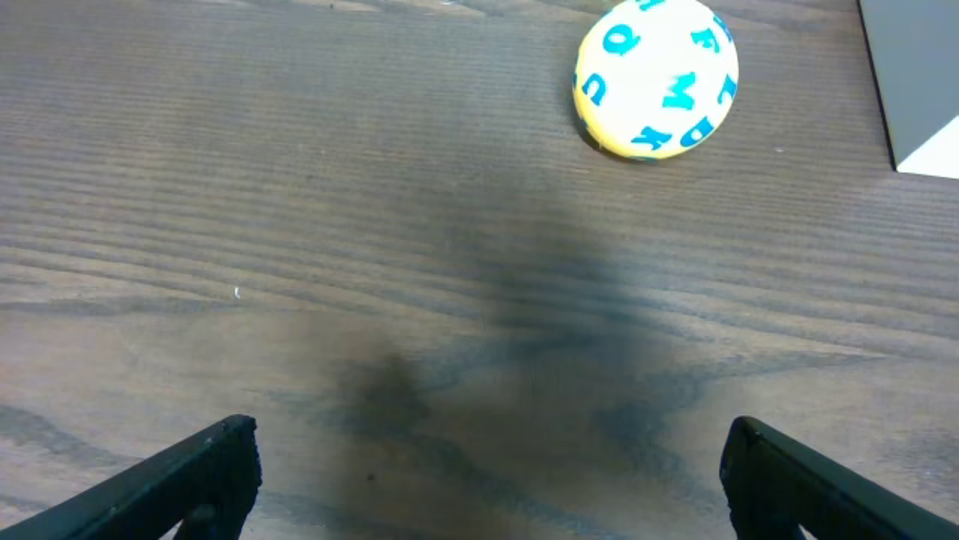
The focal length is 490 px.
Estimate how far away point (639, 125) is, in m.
0.190
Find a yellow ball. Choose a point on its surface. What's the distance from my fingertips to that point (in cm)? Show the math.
Where the fingertips would meet: at (478, 443), depth ≈ 9.5 cm
Yellow ball: at (657, 62), depth ≈ 17.4 cm
Forward = object depth − fingertip depth = 17.4 − 9.5 = 7.9 cm
Right of the fingertips ≈ 6.3 cm
Down from the fingertips ≈ -10.9 cm
Total distance = √(forward² + right² + down²) = √(7.9² + 6.3² + (-10.9)²) = 14.9 cm
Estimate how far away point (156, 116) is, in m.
0.247
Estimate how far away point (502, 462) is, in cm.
17.3
